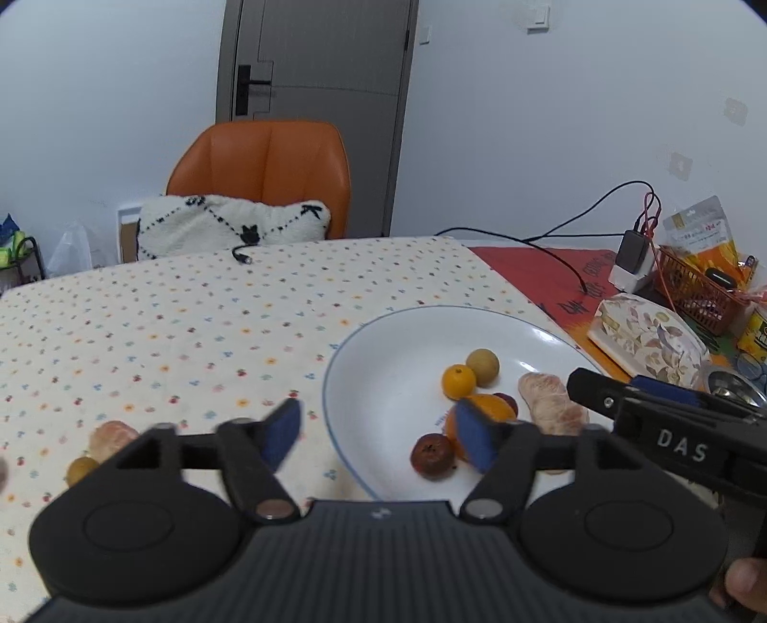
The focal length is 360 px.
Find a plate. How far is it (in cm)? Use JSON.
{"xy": [382, 392], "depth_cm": 23.6}
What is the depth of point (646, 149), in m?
0.567
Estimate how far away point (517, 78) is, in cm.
86.4
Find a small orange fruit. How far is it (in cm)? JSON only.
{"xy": [459, 381], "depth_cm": 23.4}
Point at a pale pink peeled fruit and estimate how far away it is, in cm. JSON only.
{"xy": [113, 435], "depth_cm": 16.0}
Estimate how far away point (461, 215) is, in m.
1.276
